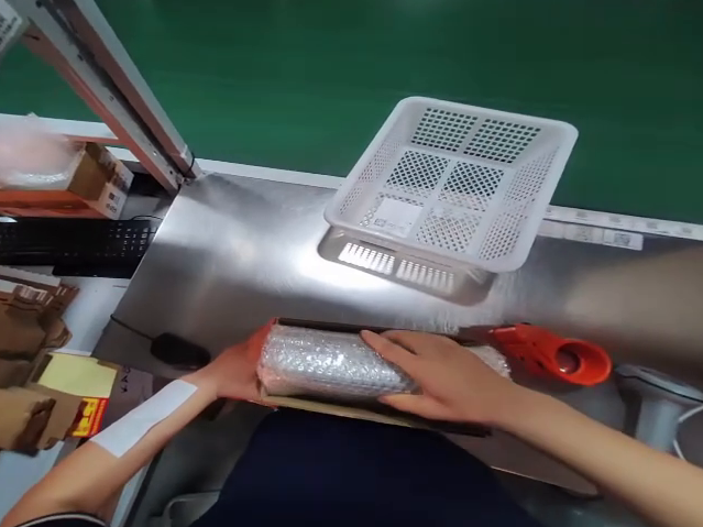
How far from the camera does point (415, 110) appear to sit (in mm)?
741

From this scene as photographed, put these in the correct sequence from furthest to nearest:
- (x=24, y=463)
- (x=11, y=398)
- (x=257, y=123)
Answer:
(x=257, y=123), (x=24, y=463), (x=11, y=398)

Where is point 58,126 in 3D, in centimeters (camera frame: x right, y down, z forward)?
(-51.8, -32.8, 53.2)

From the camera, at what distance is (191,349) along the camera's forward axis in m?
0.55

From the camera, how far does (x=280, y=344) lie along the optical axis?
380 mm

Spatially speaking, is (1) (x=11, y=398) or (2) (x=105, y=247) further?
(2) (x=105, y=247)

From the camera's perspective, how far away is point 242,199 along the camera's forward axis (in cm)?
73.6

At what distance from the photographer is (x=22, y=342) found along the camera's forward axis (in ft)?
1.72

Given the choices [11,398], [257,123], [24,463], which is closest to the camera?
[11,398]

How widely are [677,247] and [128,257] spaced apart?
3.427 feet

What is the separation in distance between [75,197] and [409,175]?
0.68 metres

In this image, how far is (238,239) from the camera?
2.418 feet

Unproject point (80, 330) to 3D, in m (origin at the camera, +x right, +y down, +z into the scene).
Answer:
(-0.580, 0.189, 0.631)

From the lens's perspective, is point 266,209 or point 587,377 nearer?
point 587,377

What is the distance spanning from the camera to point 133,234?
0.70 m

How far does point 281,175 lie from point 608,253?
0.64 metres

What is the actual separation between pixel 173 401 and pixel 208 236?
46.2 cm

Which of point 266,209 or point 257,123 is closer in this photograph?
point 266,209

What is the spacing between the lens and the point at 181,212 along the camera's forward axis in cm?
68.6

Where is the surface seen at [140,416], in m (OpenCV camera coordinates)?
(-0.241, 0.235, 0.348)

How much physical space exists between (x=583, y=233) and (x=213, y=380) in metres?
0.72

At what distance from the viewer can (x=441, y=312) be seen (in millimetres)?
666

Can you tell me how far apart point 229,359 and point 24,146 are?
63.8 cm
